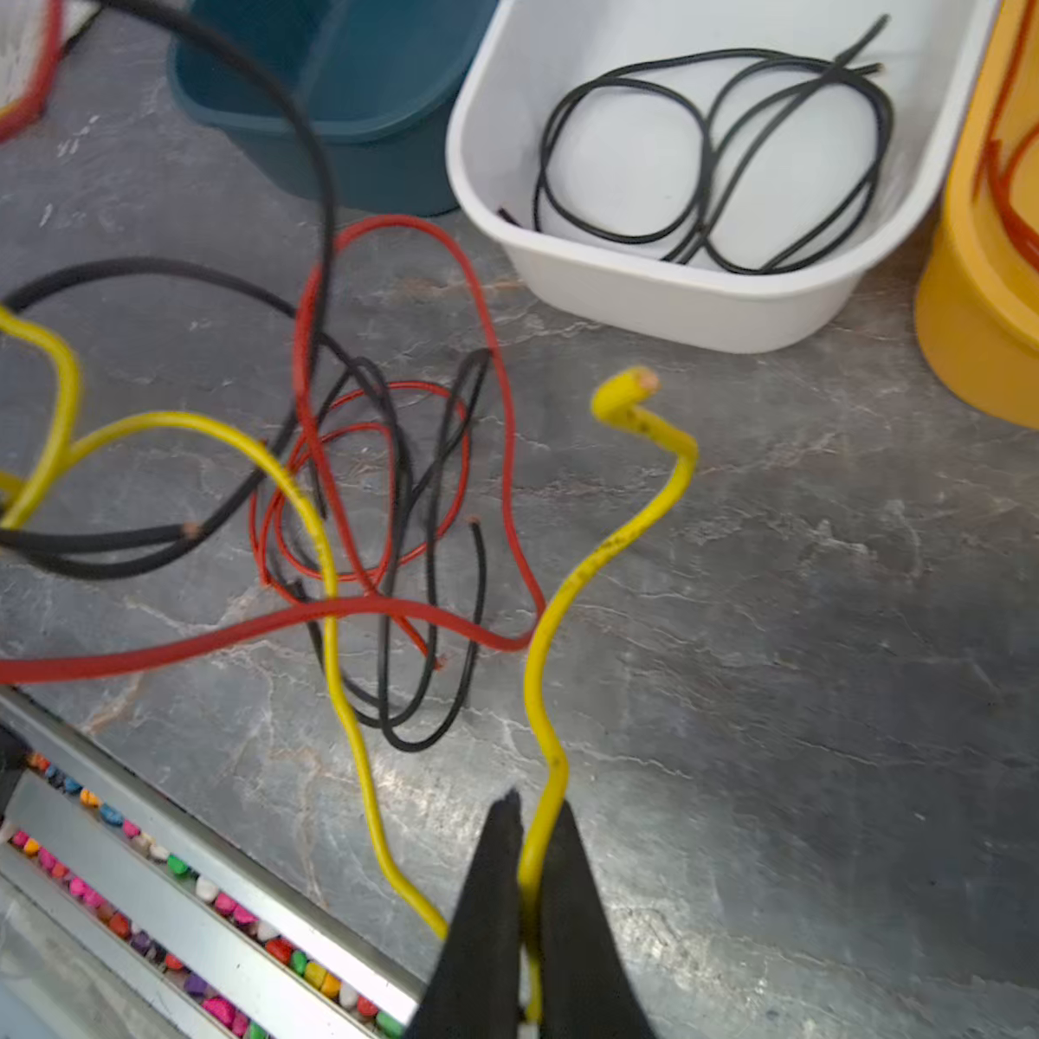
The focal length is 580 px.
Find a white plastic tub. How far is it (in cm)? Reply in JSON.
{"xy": [622, 167], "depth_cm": 26.6}
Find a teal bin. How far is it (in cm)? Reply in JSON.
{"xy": [369, 62], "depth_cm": 32.5}
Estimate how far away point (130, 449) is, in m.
0.308
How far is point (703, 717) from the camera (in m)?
0.209
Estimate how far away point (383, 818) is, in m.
0.230
